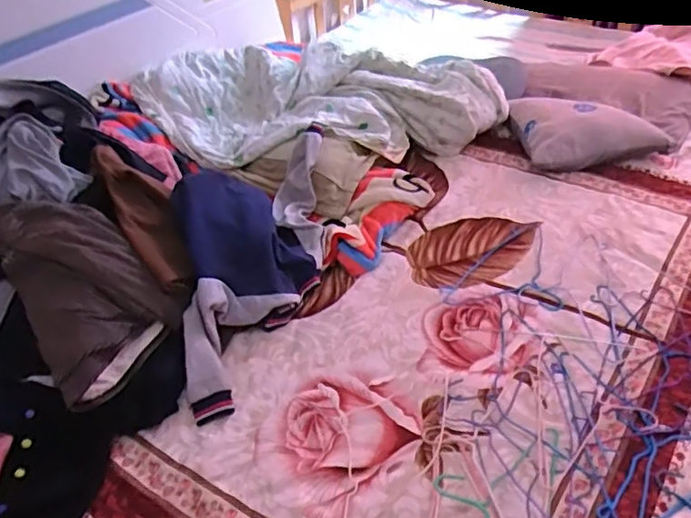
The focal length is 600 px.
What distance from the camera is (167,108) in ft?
6.14

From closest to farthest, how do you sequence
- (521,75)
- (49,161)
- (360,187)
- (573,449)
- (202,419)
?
(573,449) → (202,419) → (49,161) → (360,187) → (521,75)

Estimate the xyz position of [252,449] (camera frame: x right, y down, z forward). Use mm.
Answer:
(-173, 356, 1130)

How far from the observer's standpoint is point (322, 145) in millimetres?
1646

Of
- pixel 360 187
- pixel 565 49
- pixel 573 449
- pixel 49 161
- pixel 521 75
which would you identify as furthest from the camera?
pixel 565 49

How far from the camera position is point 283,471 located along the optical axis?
1.08 metres

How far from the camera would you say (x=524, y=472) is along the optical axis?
102.6 centimetres

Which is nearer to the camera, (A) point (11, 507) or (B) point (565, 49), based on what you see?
(A) point (11, 507)

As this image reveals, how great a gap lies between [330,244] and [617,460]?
793mm

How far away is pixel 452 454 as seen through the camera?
1.07 meters

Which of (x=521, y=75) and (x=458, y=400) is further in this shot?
(x=521, y=75)

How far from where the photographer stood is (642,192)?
1.64 meters

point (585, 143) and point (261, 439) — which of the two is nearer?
point (261, 439)

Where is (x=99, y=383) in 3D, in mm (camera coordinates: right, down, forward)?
(-470, 240, 1183)

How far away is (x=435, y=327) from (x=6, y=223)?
941mm

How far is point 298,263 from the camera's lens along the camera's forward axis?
55.84 inches

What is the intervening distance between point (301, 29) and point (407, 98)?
96.8 cm

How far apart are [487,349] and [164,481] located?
0.68 meters

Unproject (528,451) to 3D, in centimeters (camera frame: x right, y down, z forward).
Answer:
(33.0, 34.9, 105.6)

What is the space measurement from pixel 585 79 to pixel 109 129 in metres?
1.56

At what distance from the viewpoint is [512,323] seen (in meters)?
1.31

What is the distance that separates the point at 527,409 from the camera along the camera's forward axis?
3.692ft

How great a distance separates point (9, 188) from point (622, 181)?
1.58 meters
